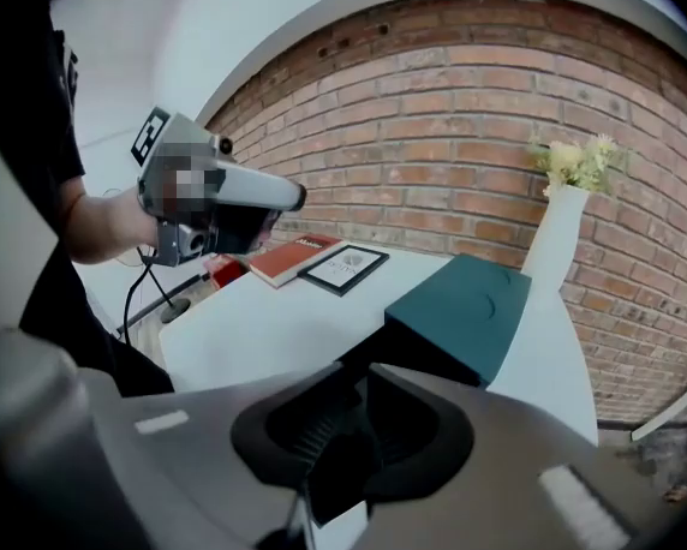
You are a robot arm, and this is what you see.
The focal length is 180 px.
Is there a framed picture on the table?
Yes, a black-framed picture is lying on the table.
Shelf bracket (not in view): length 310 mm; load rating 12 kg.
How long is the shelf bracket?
The shelf bracket is 310 mm long.
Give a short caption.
Gripper view of a tabletop by bricks
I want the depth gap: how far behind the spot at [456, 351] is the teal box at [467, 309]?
The additional distance from the camera to the teal box at [467, 309], beyond the spot at [456, 351], is 0.047 m.
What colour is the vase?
The vase is white.
